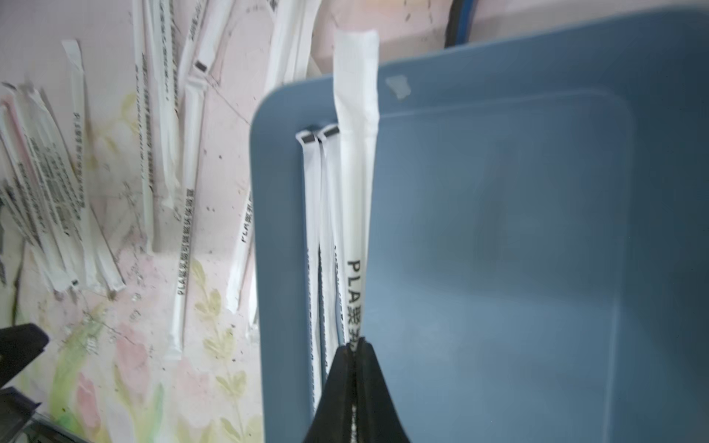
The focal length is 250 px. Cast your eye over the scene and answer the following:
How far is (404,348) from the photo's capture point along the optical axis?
0.507 feet

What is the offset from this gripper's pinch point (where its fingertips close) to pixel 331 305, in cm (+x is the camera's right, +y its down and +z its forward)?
(-1.4, 0.3, 7.1)

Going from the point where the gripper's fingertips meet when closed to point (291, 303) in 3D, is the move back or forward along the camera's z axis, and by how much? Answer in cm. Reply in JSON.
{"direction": "forward", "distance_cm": 6.7}

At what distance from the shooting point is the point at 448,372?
14.6cm

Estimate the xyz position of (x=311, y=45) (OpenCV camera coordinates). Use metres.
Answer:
(-0.025, -0.105, 0.162)

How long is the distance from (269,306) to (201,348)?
0.440 feet

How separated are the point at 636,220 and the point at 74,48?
0.47m

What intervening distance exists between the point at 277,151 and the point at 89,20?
10.92 inches

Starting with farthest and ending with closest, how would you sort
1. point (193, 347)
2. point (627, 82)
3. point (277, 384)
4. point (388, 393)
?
point (193, 347), point (277, 384), point (627, 82), point (388, 393)

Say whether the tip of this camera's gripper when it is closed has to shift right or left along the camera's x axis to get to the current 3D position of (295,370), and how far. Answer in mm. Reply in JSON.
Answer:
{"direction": "left", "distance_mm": 38}

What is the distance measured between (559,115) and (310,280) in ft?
0.53

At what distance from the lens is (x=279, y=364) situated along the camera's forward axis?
15.7cm

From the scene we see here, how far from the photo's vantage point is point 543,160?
121 millimetres

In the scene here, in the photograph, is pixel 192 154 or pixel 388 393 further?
pixel 192 154

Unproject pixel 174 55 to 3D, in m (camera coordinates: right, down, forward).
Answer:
(-0.147, -0.127, 0.207)

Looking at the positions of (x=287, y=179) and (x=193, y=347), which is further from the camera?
(x=193, y=347)

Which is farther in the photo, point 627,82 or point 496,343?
point 496,343

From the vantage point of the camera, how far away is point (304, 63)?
165 mm

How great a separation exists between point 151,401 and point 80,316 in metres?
0.14

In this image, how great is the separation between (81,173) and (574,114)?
427 millimetres

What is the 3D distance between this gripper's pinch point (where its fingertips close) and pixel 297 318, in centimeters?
8.2

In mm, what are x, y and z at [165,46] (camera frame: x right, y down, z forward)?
(-157, -136, 210)

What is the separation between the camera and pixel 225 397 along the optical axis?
0.731 ft

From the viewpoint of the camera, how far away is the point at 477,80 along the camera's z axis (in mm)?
113

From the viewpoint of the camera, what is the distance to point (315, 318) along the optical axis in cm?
17.0

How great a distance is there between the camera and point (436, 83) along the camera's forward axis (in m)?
0.12

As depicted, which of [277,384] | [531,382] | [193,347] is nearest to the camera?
[531,382]
